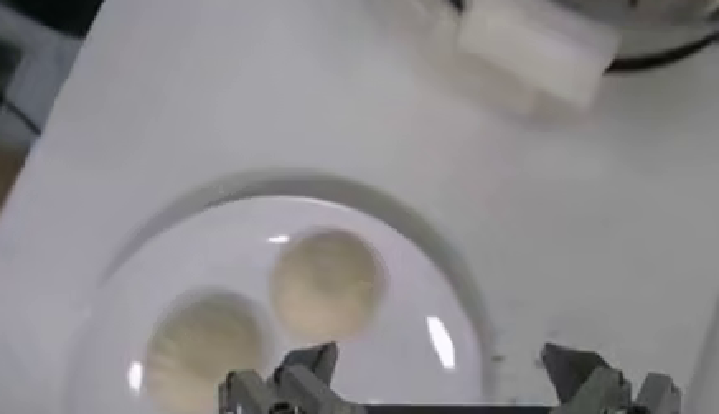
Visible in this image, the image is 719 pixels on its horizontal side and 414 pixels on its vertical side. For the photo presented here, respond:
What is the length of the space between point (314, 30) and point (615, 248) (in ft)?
1.009

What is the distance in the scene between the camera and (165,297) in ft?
1.313

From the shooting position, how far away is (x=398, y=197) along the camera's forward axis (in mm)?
430

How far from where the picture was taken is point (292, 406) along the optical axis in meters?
0.151

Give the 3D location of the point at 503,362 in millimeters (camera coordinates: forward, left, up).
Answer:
(418, -116, -124)

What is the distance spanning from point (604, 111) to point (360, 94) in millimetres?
211

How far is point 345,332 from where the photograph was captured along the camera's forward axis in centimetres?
41.3

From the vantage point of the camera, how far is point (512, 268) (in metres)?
0.431

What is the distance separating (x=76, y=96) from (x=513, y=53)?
31.8 centimetres

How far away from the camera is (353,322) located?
0.414m

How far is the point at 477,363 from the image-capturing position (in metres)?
0.415

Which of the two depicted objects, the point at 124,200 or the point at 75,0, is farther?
the point at 75,0

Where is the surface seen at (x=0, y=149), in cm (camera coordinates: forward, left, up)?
(88.8, 54.6, 8.7)

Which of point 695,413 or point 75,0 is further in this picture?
point 75,0

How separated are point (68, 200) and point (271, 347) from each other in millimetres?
182

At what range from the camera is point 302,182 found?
0.426 m

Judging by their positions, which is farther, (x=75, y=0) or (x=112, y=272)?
(x=75, y=0)

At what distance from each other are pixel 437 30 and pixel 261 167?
18.2 cm

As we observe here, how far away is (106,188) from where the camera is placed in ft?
1.369

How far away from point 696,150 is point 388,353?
0.325 meters

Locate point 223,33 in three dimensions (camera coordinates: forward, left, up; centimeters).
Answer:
(43.4, 10.4, 13.3)
